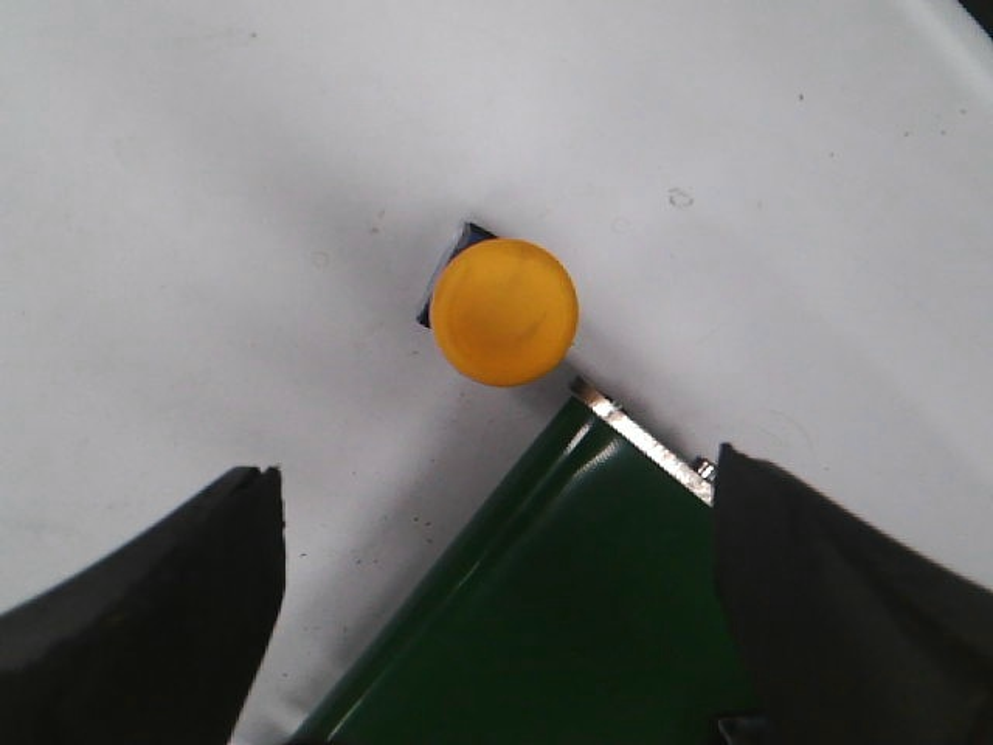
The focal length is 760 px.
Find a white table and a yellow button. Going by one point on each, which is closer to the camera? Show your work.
White table: pixel (186, 187), depth: about 24.7 cm
Yellow button: pixel (503, 311), depth: about 19.2 cm
Compare the depths: 19.2 < 24.7
Closer to the camera: yellow button
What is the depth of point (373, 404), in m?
0.27
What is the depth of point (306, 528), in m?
0.27
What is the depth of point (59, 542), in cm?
25.8
